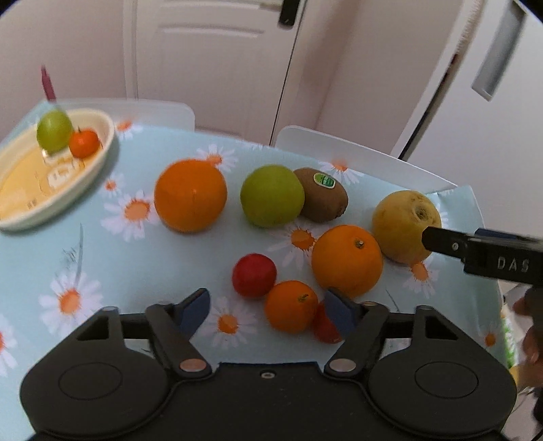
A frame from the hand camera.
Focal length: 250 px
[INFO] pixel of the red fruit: (254,275)
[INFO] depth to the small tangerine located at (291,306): 15.9 cm
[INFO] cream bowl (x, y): (85,183)
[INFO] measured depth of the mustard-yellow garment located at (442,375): not in view
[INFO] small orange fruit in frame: yep
